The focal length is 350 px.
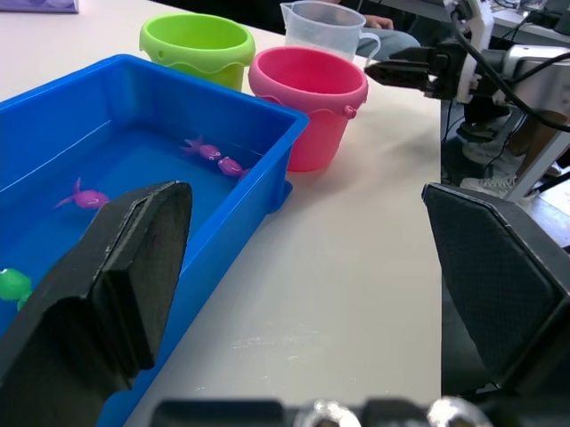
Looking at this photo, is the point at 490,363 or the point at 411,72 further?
the point at 411,72

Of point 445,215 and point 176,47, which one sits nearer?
point 445,215

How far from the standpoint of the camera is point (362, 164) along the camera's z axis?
0.373 metres

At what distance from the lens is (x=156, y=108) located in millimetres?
327

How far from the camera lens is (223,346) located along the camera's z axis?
209 mm

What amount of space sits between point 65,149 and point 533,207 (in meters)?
1.591

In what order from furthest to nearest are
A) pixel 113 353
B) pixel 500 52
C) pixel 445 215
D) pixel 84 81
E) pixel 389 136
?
pixel 389 136 → pixel 500 52 → pixel 84 81 → pixel 445 215 → pixel 113 353

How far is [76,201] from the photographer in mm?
263

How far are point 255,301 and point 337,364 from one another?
66 mm

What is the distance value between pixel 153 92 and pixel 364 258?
238 millimetres

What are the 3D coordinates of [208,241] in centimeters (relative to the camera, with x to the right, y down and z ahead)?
(-3.7, 1.5, 17.4)

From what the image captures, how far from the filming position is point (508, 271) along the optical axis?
64mm

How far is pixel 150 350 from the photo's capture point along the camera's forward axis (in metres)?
0.068

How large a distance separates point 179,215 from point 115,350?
0.035m

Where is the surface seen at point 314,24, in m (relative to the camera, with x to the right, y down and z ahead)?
(0.038, -0.215, 0.396)

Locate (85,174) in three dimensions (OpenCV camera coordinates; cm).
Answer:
(-16.6, -3.2, 29.3)

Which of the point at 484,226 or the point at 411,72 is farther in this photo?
the point at 411,72

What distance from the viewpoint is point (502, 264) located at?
0.215 ft

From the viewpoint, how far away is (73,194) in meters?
0.271

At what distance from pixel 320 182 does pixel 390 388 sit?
7.58 inches

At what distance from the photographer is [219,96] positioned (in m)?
0.295

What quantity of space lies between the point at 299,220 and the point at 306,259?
1.67 inches

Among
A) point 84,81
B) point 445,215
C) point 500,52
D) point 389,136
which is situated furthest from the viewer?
point 389,136
